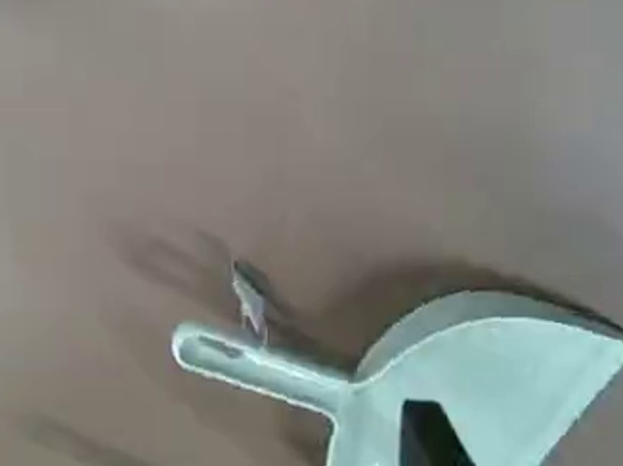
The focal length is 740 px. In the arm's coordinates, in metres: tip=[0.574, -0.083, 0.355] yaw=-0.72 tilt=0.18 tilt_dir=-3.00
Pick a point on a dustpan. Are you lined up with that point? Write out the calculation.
Dustpan: at (516, 365)
Where the gripper would land: (289, 107)
Gap right in the picture ≈ 0.161 m
Gap up in the picture ≈ -0.176 m
Picture right, in the arm's axes = (cos(yaw), sin(yaw)) = (cos(-0.72), sin(-0.72)) = (0.752, -0.659)
Picture up, in the arm's axes = (-sin(yaw), cos(yaw)) = (0.659, 0.752)
Move = gap right × picture right + gap up × picture up = 0.161 × (0.752, -0.659) + (-0.176) × (0.659, 0.752) = (0.005, -0.238) m
Goal = tip + move = (0.574, -0.083) + (0.005, -0.238) = (0.579, -0.321) m
Distance to move = √(0.005² + (-0.238)²) = 0.238 m
Lined up (within 0.02 m)? 0.238 ≥ 0.02, so no
